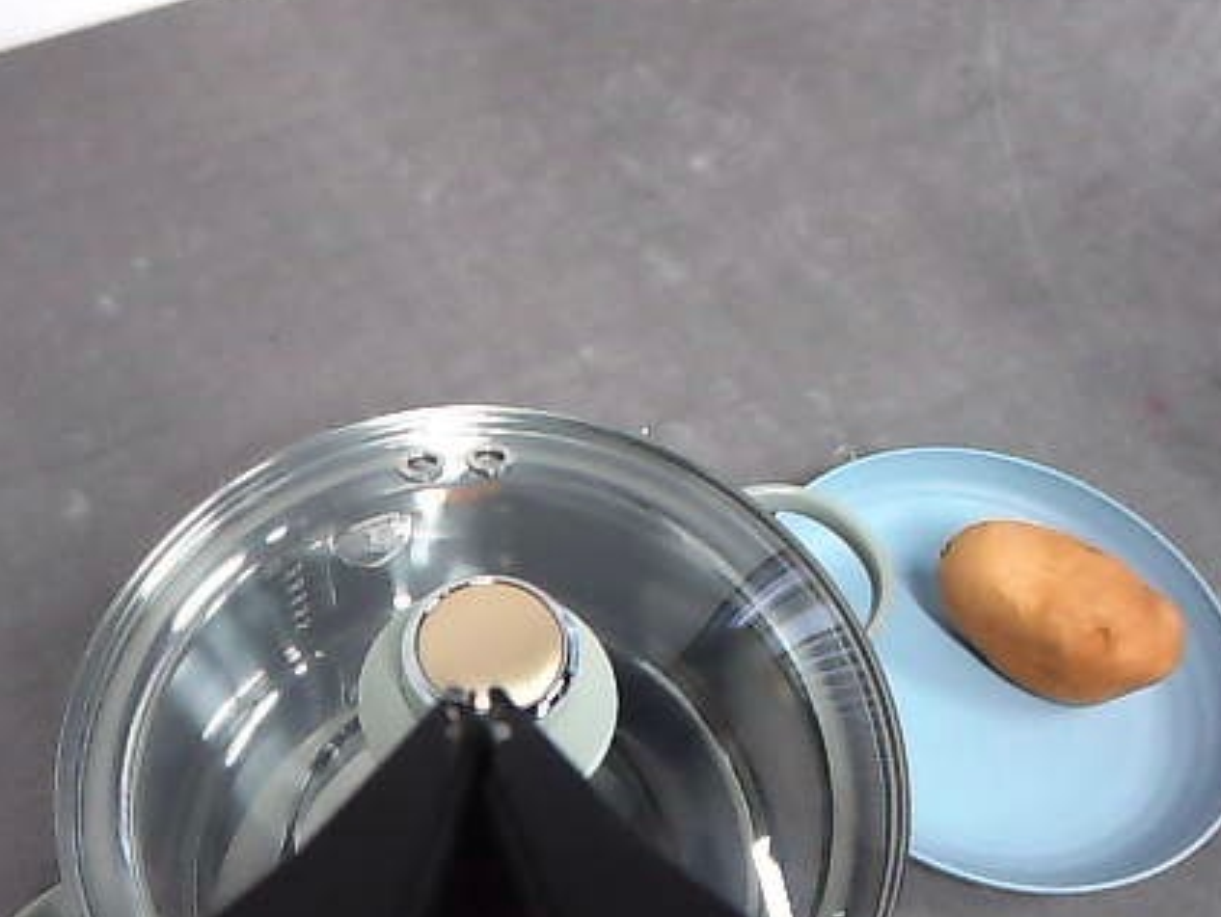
Operator: If I put my fingers on the left side of the orange-brown potato, from the camera's view, are they between the orange-brown potato and the lid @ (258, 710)? Return JSON.
Robot: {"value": "yes"}
Operator: Suppose something hits the lid on the side opposite the orange-brown potato. Does the lid move right or left in the image? Return JSON.
Robot: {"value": "right"}
Operator: Moving the plate @ (1037, 796) away from the photo's centre by pushing: which side is the pusher on, right or left? Return JSON.
Robot: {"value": "left"}
